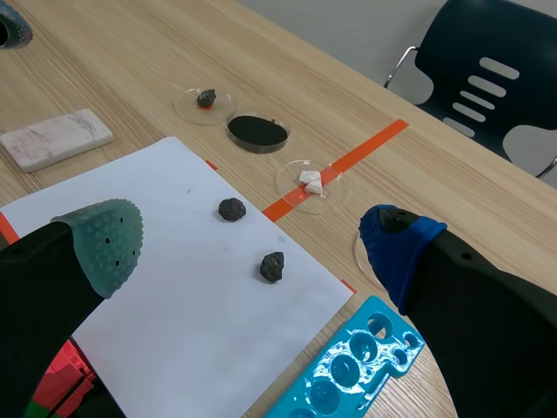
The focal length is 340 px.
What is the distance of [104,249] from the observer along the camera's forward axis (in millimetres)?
102

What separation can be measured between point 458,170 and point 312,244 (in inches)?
11.00

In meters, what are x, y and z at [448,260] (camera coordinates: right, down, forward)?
(0.041, 0.013, 0.084)

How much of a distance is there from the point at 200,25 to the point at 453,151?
521 millimetres

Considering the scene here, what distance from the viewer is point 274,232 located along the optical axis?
1.230ft

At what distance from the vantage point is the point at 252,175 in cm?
42.4

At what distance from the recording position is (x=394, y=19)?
42.54 inches

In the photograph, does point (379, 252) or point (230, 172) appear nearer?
point (379, 252)

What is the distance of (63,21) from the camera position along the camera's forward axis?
0.582 m

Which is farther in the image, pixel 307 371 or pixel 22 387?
pixel 307 371

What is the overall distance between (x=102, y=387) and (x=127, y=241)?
0.684ft

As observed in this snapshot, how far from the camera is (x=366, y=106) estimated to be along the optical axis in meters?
0.572

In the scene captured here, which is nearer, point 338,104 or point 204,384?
point 204,384

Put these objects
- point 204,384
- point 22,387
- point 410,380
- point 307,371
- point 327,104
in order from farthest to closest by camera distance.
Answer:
point 327,104 > point 410,380 > point 204,384 > point 307,371 > point 22,387

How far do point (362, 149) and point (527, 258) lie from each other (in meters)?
0.251

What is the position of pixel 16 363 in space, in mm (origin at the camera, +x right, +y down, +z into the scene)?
(-57, 34, 72)

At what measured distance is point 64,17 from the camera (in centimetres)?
59.2

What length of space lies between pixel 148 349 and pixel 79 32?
0.557 metres

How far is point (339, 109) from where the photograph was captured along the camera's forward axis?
553 millimetres

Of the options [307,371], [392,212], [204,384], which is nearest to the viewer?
[392,212]

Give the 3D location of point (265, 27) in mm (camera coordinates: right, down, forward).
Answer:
(-37, -374, 702)

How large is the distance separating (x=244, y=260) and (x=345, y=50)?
109.4cm

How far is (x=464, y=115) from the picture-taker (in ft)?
3.593
